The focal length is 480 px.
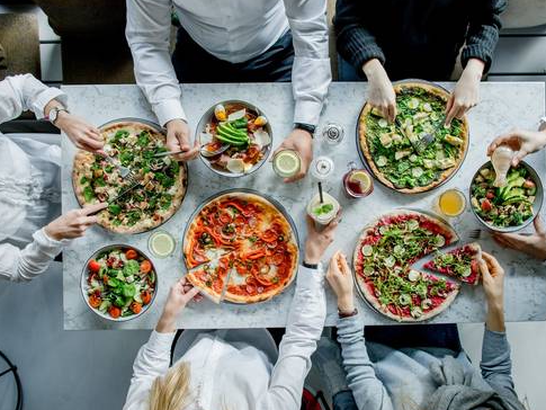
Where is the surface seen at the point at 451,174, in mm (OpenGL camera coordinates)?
(630, 109, -1677)

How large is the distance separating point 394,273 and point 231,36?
1.05m

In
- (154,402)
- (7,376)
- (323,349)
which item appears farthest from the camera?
(7,376)

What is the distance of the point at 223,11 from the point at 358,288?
3.47 feet

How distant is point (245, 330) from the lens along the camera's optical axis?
1.89 m

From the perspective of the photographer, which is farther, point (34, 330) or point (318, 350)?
point (34, 330)

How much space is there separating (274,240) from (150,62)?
755 mm

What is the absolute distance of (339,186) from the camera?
5.64 feet

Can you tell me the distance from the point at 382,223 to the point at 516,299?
55cm

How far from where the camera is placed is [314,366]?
7.12 ft

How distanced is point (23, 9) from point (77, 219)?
1.27m

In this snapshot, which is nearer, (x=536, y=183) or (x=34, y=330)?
(x=536, y=183)

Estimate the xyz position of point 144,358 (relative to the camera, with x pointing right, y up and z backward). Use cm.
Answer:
(-45, -54, -171)

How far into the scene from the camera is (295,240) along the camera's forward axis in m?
1.70

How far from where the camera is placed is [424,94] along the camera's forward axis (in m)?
1.71

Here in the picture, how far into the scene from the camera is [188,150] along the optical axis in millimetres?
1660

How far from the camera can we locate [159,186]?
1.72m

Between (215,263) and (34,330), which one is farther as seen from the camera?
(34,330)

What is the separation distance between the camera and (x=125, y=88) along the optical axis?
68.8 inches

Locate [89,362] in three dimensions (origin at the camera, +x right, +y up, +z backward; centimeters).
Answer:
(-89, -76, -237)

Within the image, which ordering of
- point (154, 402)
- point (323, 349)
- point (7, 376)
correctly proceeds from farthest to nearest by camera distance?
1. point (7, 376)
2. point (323, 349)
3. point (154, 402)

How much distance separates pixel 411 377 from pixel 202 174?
41.0 inches

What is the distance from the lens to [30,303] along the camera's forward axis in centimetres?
237
